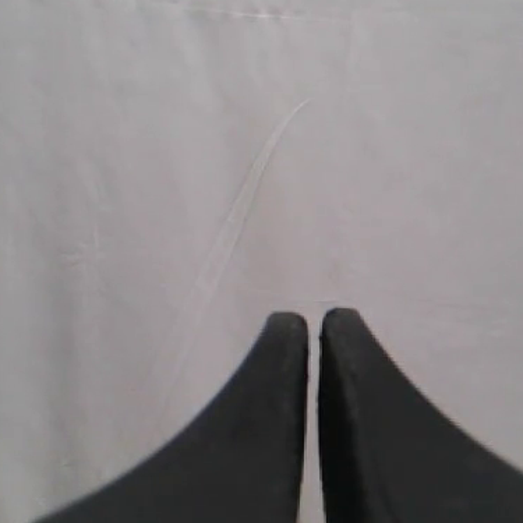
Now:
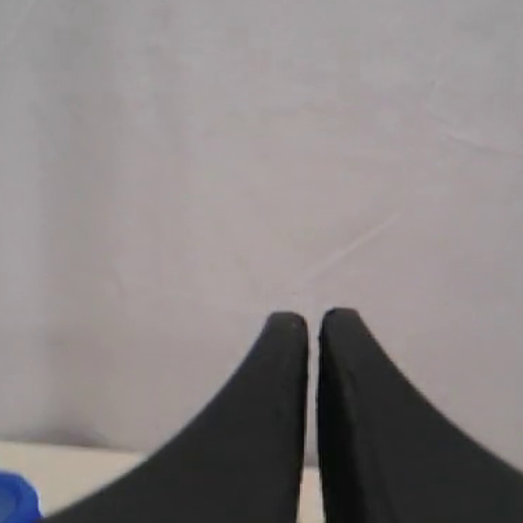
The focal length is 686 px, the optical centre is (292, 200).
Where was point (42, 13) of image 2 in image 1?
[220, 291]
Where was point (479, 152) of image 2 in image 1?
out of view
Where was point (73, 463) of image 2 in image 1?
out of view
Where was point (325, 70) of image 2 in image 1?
[488, 311]
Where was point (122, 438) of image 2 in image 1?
out of view
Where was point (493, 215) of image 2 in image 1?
out of view
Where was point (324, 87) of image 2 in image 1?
[490, 328]
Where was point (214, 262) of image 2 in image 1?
hidden
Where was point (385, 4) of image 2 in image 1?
out of view
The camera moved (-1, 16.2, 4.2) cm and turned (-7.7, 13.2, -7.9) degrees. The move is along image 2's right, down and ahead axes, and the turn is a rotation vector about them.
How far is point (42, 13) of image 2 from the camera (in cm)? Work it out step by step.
In image 1: (220, 291)
Lens distortion: small
With the camera's turn undone = (220, 291) rotated by (7.7, -13.2, 7.9) degrees = (49, 178)
Shift in y = 178 - 13 = 165 px
Pixels from centre = 178 - 200 = -22 px
Depth = (focal length · move down - pixels from centre · move ahead) / shift = (686 · 16.2 - (-22) · 4.2) / 165 = (11113.2 - (-92.4)) / 165 = 11205.6 / 165 = 67.9 cm
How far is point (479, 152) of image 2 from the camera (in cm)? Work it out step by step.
In image 1: out of view, so can't triangulate
Depth by eye ≈ 70.4 cm
